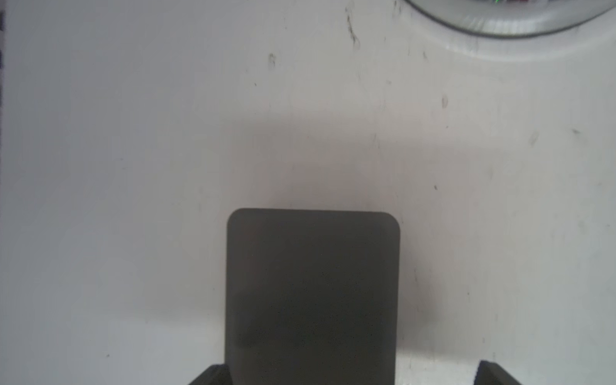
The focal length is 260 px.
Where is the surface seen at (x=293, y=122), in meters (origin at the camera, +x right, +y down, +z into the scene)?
(-0.007, -0.033, 0.136)

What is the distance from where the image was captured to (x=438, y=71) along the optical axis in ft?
0.405

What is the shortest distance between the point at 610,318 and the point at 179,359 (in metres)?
0.206

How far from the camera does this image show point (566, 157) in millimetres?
108

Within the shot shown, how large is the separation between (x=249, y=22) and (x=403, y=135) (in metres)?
0.098

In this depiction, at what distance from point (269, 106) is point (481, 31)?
103mm

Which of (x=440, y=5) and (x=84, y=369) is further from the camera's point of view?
(x=84, y=369)

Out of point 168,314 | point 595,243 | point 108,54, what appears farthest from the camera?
point 108,54

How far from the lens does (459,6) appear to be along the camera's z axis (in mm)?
116

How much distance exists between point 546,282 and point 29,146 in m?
0.284

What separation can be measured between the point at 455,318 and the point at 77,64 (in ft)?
0.797

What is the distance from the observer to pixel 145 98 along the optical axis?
0.155 meters

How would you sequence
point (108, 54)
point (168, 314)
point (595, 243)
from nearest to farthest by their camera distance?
point (595, 243)
point (168, 314)
point (108, 54)

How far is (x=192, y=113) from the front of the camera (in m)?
0.148

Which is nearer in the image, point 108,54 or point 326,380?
point 326,380

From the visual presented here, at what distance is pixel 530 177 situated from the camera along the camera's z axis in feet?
0.363

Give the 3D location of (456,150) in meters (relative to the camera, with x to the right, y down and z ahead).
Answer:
(0.070, -0.018, 0.118)

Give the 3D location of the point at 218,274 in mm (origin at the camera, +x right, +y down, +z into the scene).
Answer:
(-46, 41, 137)

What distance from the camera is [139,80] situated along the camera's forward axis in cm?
15.7

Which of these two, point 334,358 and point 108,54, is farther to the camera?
point 108,54

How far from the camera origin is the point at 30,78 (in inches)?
6.81

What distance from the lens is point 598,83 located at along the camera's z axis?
108 mm

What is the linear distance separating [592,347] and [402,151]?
0.381ft
